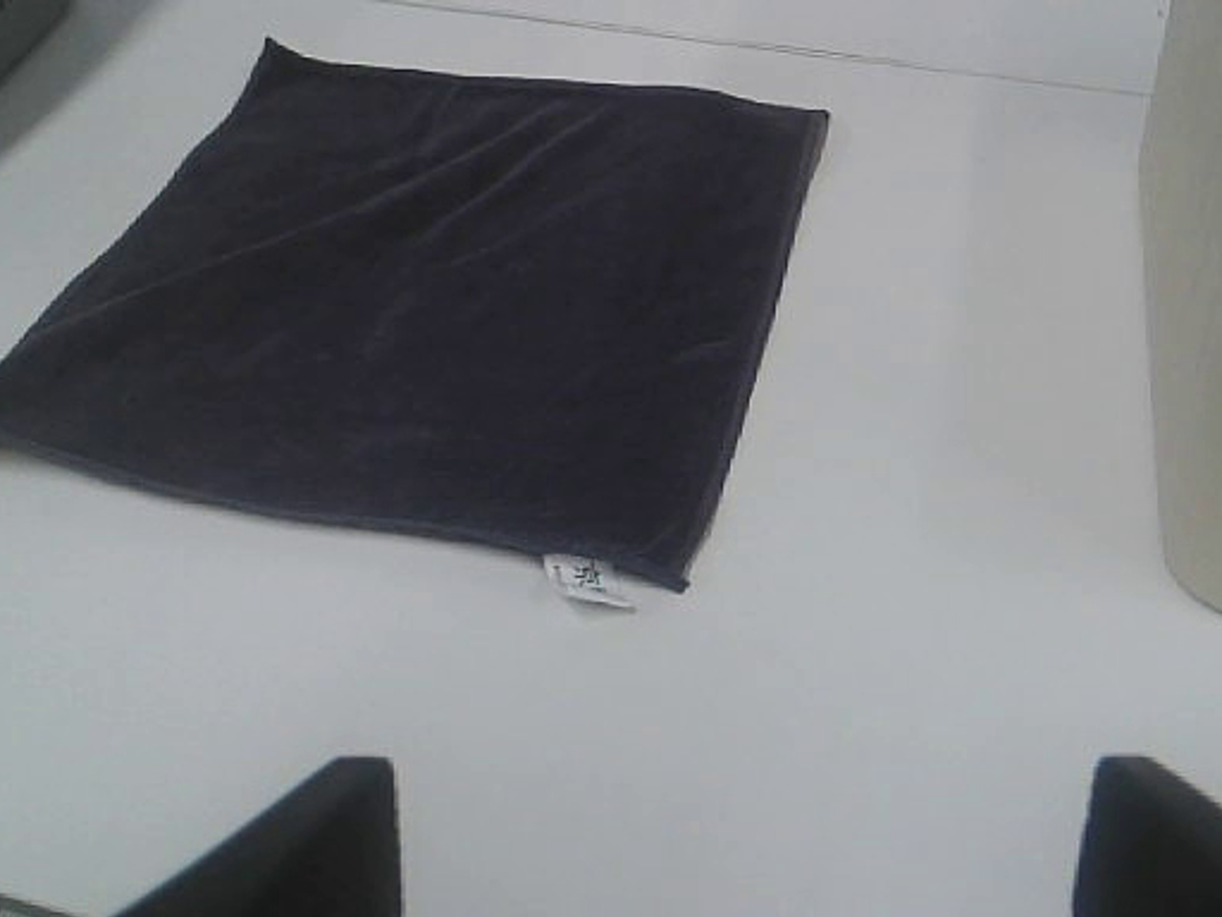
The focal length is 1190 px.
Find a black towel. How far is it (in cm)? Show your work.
Pixel: (464, 309)
Opposite edges: (124, 236), (761, 352)
Size in pixels = √((761 - 124)² + (352 - 236)²) = 647 px
Physical size ≈ 31.5 cm
Distance from the camera = focal length × physical size / size in pixels = 1190 × 31.5 / 647 = 57.9 cm
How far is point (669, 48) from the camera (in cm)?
67.4
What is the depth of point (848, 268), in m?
0.551
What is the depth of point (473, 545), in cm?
45.4
